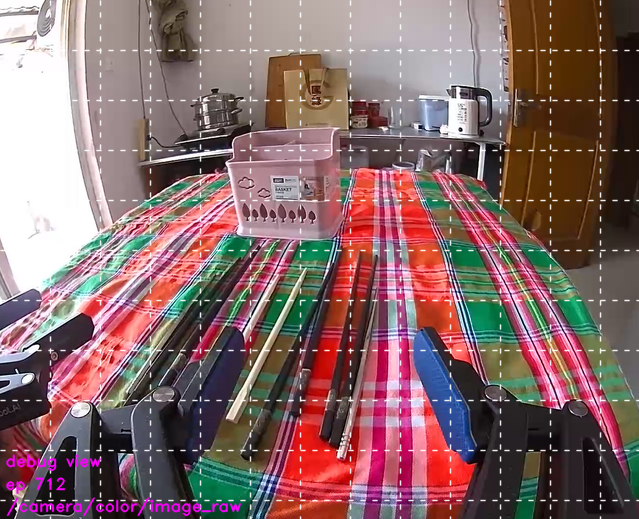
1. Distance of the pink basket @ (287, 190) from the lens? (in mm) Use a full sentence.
The z-distance from the camera to the pink basket @ (287, 190) is 392 mm.
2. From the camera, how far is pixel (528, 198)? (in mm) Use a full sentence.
Pixel (528, 198) is at a depth of 1265 mm.
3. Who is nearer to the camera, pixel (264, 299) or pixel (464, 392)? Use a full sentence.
Between pixel (464, 392) and pixel (264, 299), the nearer to the camera turns out to be pixel (464, 392).
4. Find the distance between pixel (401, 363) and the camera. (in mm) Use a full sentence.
Seen from the camera, pixel (401, 363) lies at a depth of 222 mm.
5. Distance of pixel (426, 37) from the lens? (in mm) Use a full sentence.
Along the camera's viewing axis, pixel (426, 37) is 1311 mm out.
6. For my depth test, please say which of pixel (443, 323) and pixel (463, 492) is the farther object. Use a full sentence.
Measured from the camera, the farther of pixel (443, 323) and pixel (463, 492) is pixel (443, 323).
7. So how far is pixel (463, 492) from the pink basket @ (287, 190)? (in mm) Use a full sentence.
A string stretched from pixel (463, 492) to the pink basket @ (287, 190) would measure 371 mm.
